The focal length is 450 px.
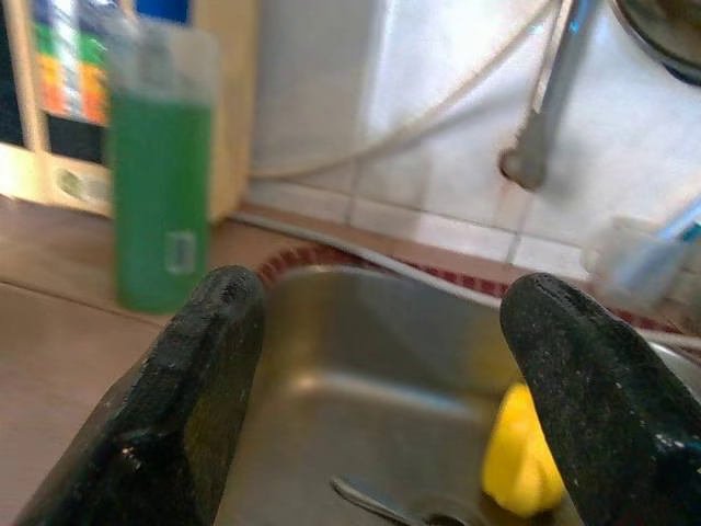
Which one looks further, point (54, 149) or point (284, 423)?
point (284, 423)

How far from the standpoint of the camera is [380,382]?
1.531 ft

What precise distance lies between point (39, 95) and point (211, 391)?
1.176 ft

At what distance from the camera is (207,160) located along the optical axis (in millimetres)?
272

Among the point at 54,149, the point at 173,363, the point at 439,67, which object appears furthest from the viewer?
the point at 439,67

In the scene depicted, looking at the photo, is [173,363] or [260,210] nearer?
[173,363]

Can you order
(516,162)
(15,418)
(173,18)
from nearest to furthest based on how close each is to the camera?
(15,418) → (173,18) → (516,162)

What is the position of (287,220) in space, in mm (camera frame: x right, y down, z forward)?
(-72, -44, 483)

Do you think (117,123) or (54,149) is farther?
(54,149)

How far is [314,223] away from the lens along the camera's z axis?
493 millimetres

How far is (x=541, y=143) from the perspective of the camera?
383mm

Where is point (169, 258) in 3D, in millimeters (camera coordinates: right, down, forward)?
(-114, -2, 272)

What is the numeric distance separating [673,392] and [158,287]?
27.4cm

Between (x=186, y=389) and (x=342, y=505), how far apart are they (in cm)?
36.1

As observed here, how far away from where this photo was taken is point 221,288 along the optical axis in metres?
0.087

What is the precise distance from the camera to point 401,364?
46.4 centimetres

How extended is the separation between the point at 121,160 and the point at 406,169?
300 mm

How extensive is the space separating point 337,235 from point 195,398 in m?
0.420

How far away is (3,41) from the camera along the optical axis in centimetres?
31.3

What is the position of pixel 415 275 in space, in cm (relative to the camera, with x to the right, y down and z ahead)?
(5.9, 1.4, 42.5)

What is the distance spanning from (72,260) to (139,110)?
0.154 meters

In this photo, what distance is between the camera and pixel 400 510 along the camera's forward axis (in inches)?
14.71

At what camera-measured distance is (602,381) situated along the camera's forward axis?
0.068 meters
